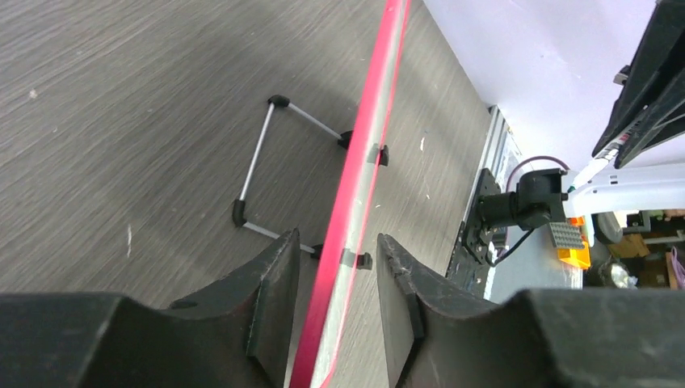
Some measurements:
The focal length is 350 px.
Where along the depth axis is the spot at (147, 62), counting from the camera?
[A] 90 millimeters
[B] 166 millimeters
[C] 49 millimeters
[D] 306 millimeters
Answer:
D
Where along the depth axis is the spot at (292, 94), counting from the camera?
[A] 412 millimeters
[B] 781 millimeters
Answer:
A
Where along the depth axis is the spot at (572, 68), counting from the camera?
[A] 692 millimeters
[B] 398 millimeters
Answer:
A
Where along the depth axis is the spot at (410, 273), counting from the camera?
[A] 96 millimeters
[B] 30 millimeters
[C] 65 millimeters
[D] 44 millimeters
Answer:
A
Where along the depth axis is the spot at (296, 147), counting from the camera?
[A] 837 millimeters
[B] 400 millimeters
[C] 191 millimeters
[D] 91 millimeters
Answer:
B
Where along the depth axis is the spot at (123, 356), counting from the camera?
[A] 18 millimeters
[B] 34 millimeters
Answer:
B
